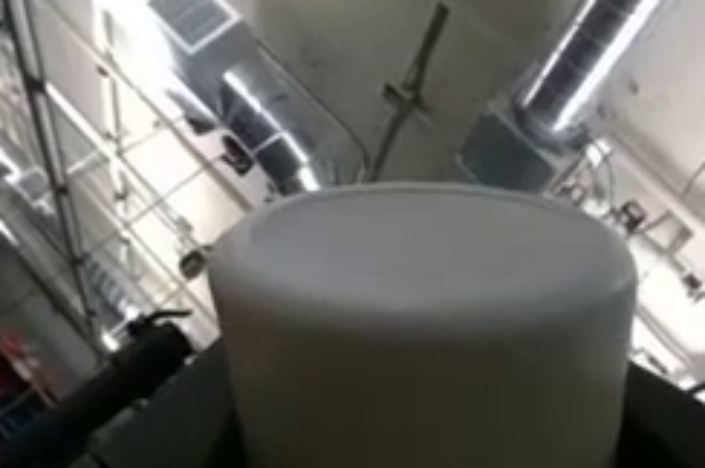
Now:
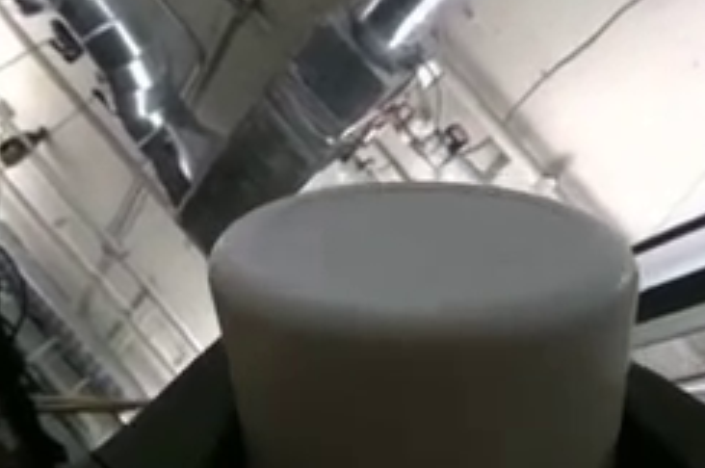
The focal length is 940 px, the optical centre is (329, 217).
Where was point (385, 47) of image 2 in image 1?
[550, 130]
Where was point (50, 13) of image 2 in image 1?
[221, 130]
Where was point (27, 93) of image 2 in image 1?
[203, 208]
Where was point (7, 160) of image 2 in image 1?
[188, 273]
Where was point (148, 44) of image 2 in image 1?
[315, 151]
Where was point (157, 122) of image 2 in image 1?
hidden
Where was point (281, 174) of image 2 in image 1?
hidden
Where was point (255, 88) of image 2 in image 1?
[422, 183]
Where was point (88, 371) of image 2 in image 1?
out of view
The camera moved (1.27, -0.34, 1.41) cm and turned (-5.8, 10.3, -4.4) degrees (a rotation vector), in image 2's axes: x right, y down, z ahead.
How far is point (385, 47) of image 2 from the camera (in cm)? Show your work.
Match in image 1: (550, 130)
Lens distortion: small
With the camera's turn undone = (550, 130) rotated by (5.8, -10.3, 4.4) degrees = (388, 47)
Parallax in x = 388 − 385 = 3 px, too small to triangulate
Estimated depth ≈ 281.3 cm
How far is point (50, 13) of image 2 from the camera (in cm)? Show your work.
Match in image 1: (221, 130)
Lens distortion: small
With the camera's turn undone = (221, 130) rotated by (5.8, -10.3, 4.4) degrees = (52, 12)
Parallax in x = 52 − 50 = 2 px, too small to triangulate
Estimated depth ≈ 385.8 cm
